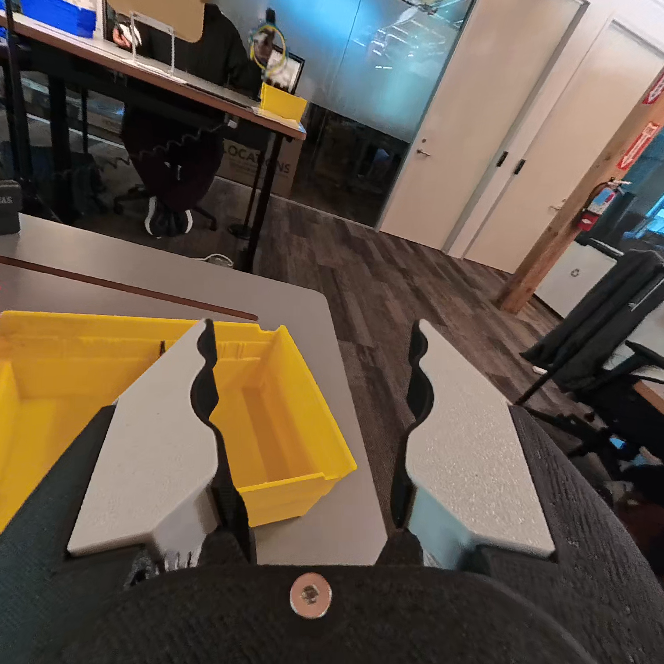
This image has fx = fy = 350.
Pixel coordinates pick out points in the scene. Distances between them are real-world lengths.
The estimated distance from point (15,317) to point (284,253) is 8.2 ft.
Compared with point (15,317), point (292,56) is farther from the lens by 6.2 ft.
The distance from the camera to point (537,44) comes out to 11.5 ft.
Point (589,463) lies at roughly 6.2 ft from the camera.
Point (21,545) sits 0.2 ft from the camera.
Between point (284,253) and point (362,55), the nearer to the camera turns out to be point (284,253).
